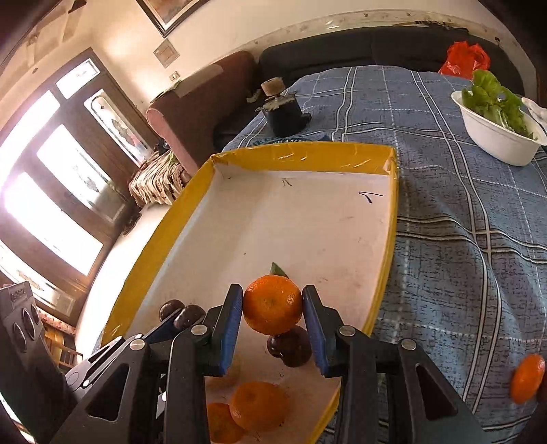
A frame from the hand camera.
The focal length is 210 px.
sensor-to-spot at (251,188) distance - 9.8 in
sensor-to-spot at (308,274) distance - 6.3 in
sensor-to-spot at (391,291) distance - 5.0 in
